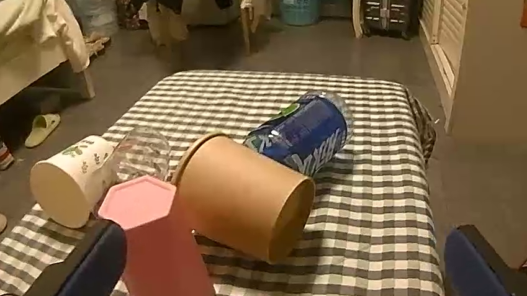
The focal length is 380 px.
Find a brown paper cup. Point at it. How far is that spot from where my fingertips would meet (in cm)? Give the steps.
Where the fingertips would meet: pixel (289, 220), depth ≈ 12.9 cm
Brown paper cup: pixel (251, 203), depth ≈ 25.5 cm
Forward = object depth − fingertip depth = 25.5 − 12.9 = 12.6 cm
Right of the fingertips ≈ -2.5 cm
Down from the fingertips ≈ 2.4 cm
Distance = √(forward² + right² + down²) = √(12.6² + (-2.5)² + 2.4²) = 13.1 cm
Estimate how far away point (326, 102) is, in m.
0.380
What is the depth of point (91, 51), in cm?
220.2
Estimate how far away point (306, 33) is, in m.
2.429
